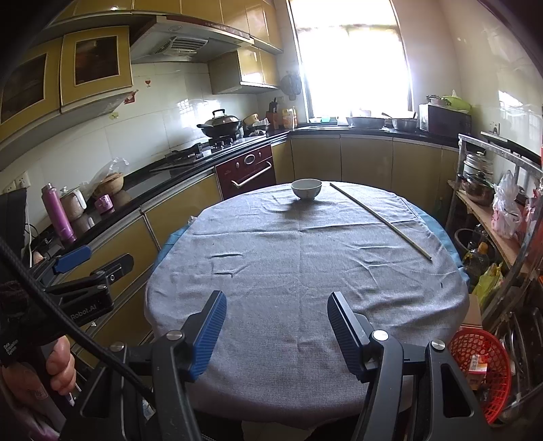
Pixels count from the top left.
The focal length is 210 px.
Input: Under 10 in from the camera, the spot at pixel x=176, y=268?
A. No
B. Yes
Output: A.
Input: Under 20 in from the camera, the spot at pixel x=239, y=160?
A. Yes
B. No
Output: B.
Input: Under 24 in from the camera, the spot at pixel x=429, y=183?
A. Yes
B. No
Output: B.
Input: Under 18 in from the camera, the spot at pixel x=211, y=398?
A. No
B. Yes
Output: B.
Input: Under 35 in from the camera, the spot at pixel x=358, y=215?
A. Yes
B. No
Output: A.
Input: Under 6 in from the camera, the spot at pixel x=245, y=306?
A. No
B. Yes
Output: A.
